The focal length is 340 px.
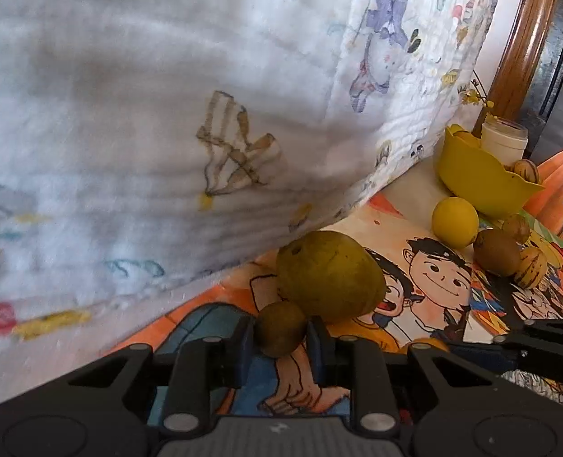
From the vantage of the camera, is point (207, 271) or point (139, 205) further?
point (207, 271)

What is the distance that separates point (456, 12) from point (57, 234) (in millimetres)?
252

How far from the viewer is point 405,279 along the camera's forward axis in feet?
0.890

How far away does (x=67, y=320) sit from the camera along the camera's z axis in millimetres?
88

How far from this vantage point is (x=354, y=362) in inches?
3.36

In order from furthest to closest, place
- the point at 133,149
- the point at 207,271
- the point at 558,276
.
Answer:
1. the point at 558,276
2. the point at 207,271
3. the point at 133,149

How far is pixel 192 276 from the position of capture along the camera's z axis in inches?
4.86

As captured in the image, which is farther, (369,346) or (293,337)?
(293,337)

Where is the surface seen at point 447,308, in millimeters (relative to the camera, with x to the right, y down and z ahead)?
(141, 66, 253)

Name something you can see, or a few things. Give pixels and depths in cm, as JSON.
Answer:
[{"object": "small brown round fruit", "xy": [280, 328], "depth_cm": 13.7}, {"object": "lemon", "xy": [455, 221], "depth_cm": 33.0}, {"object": "brown kiwi", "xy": [497, 252], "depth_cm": 31.1}, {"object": "large green-yellow fruit", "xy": [329, 276], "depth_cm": 17.3}, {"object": "white jar", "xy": [505, 141], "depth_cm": 41.9}, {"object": "yellow bowl", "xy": [480, 184], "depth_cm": 44.4}]

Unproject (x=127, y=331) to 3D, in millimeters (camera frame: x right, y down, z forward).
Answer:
(-71, 47, 138)

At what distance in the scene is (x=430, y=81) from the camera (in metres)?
0.202

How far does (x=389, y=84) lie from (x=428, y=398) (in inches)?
5.33

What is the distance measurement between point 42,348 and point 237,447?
9.5 centimetres

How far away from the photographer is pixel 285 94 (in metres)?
0.092

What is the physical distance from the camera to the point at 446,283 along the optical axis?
28.6 centimetres

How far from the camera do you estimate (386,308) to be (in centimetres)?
23.3

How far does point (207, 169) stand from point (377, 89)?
0.093 m
